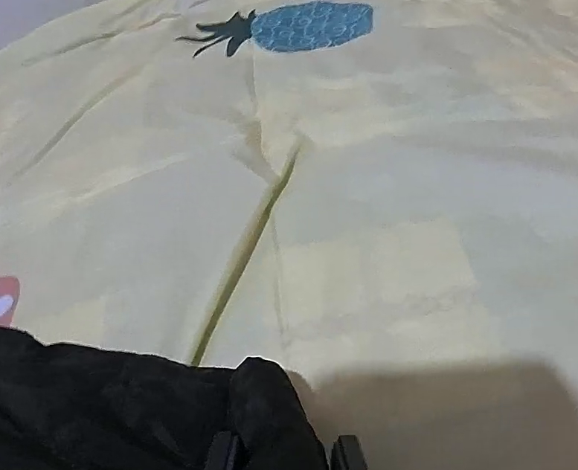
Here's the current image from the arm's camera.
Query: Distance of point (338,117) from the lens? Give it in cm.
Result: 25.8 cm
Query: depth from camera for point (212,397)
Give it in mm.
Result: 139 mm
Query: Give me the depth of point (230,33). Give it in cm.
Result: 38.3 cm
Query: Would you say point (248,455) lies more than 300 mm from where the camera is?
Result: nope
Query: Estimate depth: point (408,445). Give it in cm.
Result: 12.4 cm
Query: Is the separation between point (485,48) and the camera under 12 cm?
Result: nope
